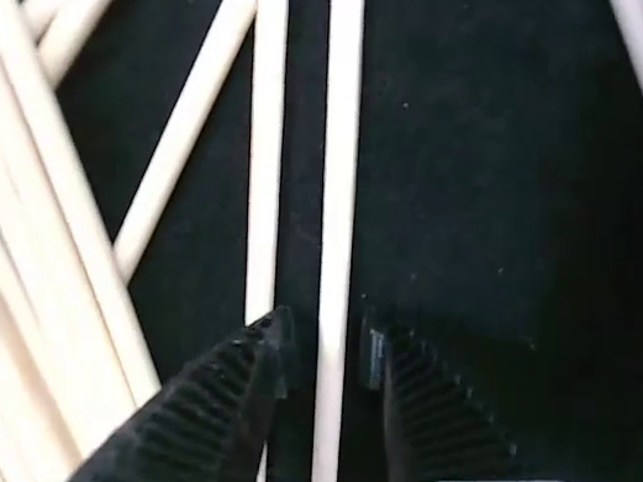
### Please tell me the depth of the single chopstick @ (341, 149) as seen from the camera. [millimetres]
Somewhere near 110 millimetres.

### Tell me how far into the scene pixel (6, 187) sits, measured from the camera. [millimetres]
111 millimetres, roughly.

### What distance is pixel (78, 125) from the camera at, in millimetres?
About 109 millimetres.

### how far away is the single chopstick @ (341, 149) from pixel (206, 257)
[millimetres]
Approximately 35 millimetres.

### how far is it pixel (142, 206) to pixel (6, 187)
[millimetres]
Straight line: 26 millimetres.

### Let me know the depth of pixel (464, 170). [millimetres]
Roughly 112 millimetres.

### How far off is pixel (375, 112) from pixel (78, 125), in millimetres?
Around 57 millimetres.

